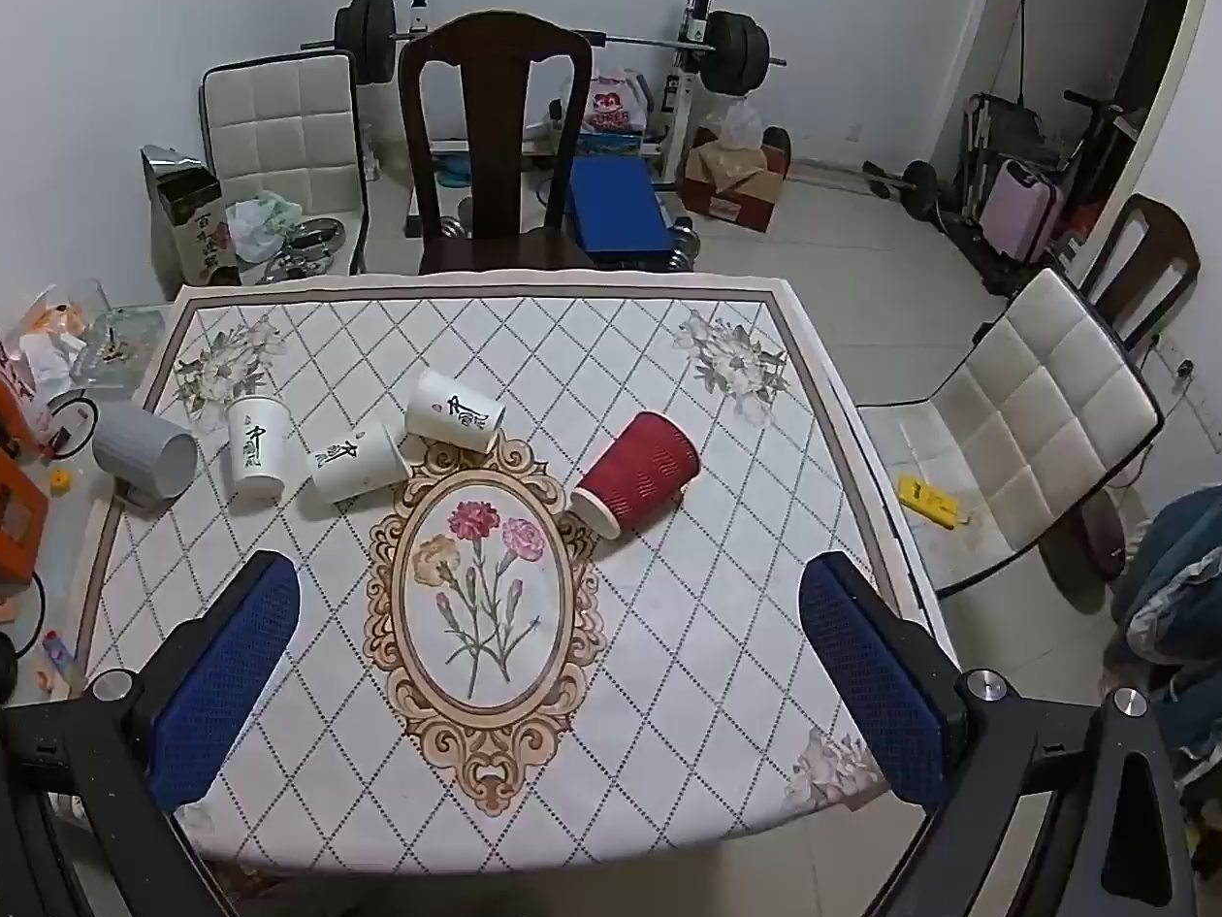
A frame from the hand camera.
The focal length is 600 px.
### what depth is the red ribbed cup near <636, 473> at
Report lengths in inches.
Roughly 21.5 inches.

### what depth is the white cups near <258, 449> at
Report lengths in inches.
Roughly 21.4 inches.

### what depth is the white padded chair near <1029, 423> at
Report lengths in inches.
Roughly 34.1 inches.

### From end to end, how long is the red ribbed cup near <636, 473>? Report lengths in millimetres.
Roughly 128 millimetres.

